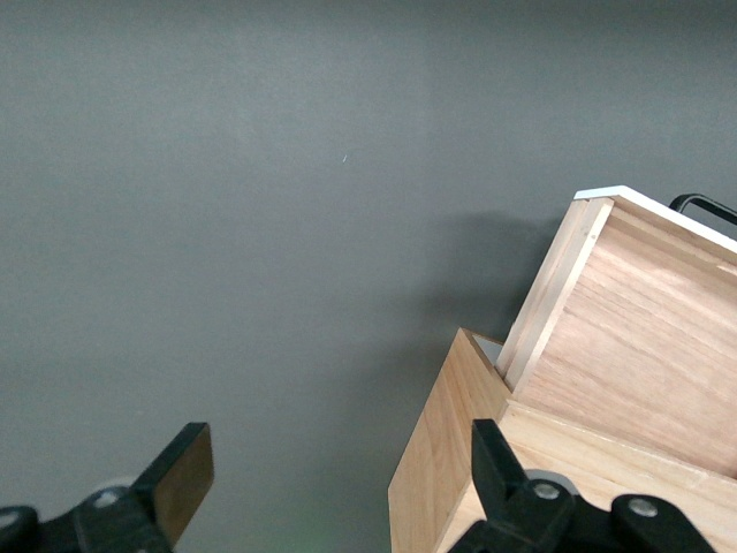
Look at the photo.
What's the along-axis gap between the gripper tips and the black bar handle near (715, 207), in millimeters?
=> Roughly 265 millimeters
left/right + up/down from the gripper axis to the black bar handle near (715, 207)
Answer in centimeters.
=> 33.4 centimeters right, 10.9 centimeters up
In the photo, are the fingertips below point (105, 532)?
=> No
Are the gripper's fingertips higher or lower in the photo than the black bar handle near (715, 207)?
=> Lower
